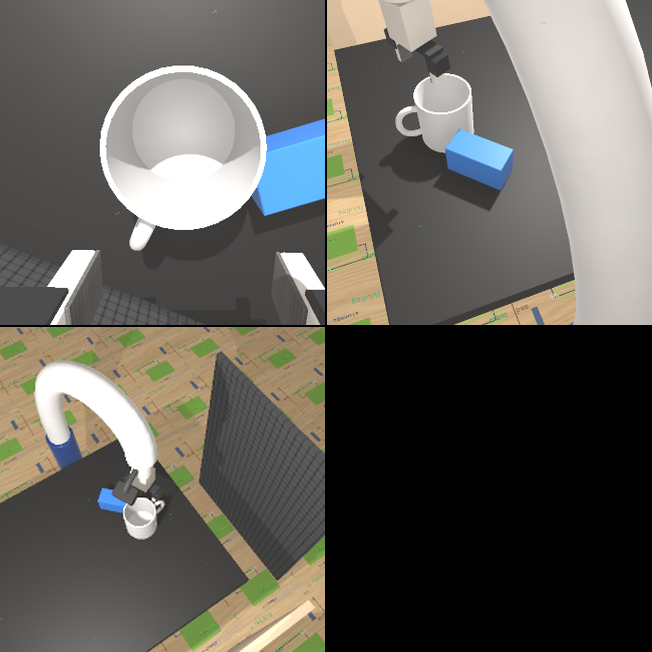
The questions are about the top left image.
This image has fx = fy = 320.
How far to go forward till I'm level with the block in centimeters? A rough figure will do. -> 11
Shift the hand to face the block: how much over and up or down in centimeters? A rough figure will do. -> 9 to the right / 1 up
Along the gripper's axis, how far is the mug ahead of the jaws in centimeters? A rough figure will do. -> 16
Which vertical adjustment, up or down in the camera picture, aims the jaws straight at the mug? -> up
